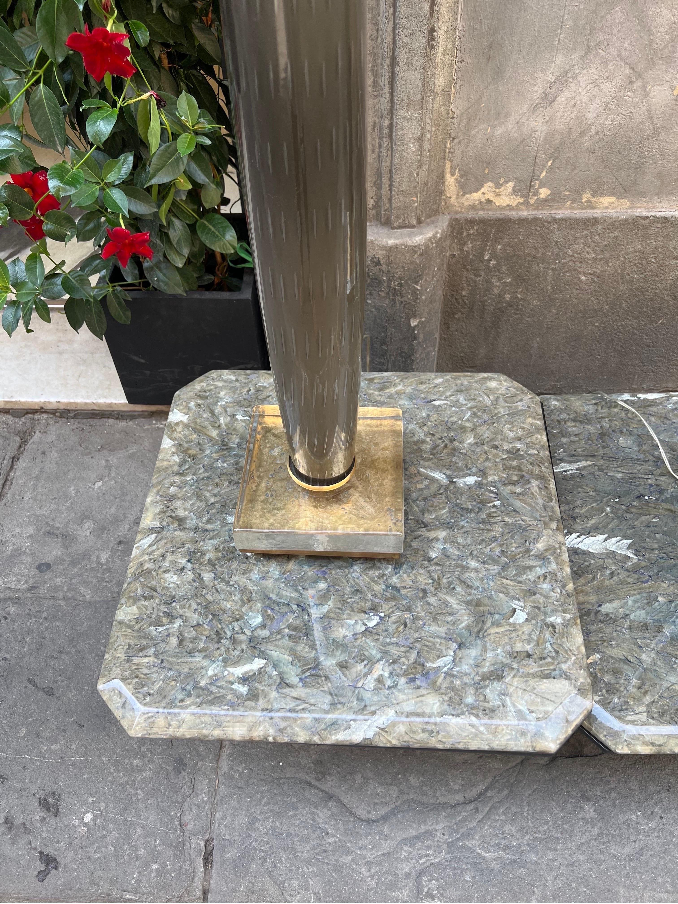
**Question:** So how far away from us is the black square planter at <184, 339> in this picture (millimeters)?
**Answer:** Around 1560 millimeters.

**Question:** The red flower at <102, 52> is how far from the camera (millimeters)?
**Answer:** About 1073 millimeters from the camera.

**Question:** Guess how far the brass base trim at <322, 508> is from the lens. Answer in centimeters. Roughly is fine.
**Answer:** It's 116 centimeters away.

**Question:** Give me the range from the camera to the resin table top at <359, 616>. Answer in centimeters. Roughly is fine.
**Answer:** I'd estimate 113 centimeters.

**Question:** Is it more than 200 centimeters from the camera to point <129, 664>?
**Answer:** No.

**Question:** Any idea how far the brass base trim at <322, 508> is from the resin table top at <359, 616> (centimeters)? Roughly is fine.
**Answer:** Looks like 14 centimeters.

